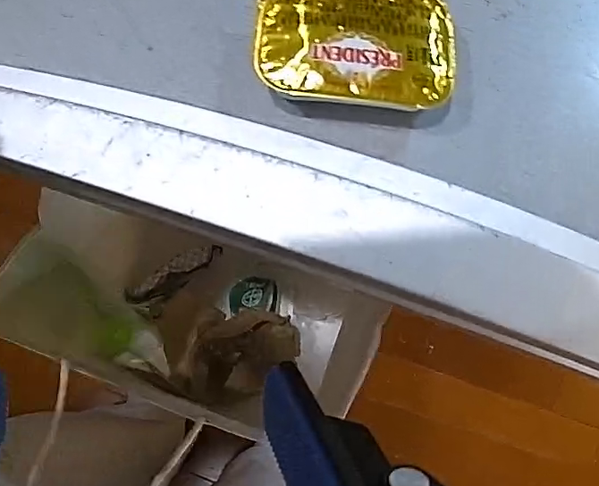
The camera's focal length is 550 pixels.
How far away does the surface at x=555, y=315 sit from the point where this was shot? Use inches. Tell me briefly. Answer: In camera coordinates, the surface at x=555, y=315 has a depth of 4.4 in.
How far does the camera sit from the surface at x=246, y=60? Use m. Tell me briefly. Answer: Relative to the camera, the surface at x=246, y=60 sits at a depth of 0.143 m.
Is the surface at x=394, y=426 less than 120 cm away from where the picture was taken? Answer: yes
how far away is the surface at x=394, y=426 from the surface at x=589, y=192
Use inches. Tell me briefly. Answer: The distance from the surface at x=589, y=192 to the surface at x=394, y=426 is 29.1 in.
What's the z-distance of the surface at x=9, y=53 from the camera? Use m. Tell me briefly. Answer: From where the picture was taken, the surface at x=9, y=53 is about 0.147 m away.
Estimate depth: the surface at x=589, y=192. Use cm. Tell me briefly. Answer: From the lens, the surface at x=589, y=192 is about 13.3 cm away.
